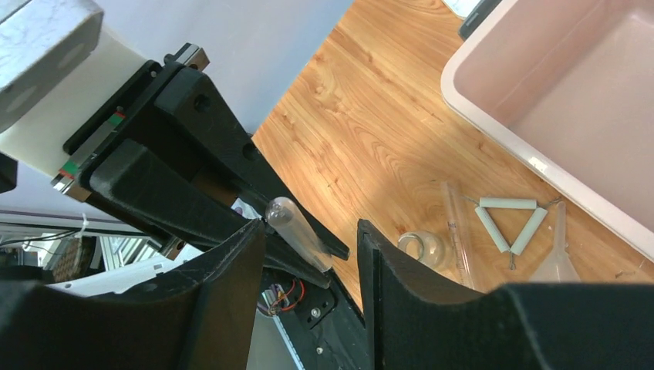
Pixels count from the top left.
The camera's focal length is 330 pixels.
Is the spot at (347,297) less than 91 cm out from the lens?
yes
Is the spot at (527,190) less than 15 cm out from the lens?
no
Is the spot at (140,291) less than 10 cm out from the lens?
yes
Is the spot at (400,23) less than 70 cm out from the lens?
yes
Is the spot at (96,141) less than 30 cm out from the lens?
yes
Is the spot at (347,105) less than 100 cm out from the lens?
yes
